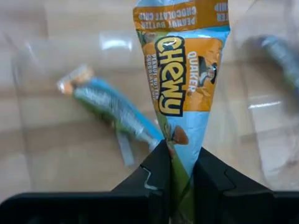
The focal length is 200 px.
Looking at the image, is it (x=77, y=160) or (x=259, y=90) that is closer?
(x=77, y=160)

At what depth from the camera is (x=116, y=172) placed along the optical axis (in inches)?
8.01

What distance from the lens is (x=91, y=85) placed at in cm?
19.7

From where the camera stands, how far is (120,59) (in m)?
0.229

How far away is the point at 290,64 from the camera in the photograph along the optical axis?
0.792 feet

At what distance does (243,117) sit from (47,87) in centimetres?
22.7

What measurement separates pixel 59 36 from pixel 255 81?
24.6 centimetres

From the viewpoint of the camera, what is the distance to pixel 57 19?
22.4 centimetres

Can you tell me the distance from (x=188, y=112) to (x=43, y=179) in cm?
17.3

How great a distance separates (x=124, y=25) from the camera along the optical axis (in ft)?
0.787

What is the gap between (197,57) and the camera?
73 mm

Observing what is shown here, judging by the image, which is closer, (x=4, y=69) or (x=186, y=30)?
(x=186, y=30)

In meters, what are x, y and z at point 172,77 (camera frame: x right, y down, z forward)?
(0.009, -0.013, 0.074)

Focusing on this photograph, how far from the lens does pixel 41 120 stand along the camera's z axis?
19.9 cm

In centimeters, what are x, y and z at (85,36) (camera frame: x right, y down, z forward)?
(-7.0, -8.3, 22.6)

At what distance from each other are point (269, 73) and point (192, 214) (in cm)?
26.2

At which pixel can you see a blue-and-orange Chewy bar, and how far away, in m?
(180, 81), 0.073 m

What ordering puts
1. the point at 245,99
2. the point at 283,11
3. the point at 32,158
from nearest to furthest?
1. the point at 32,158
2. the point at 245,99
3. the point at 283,11
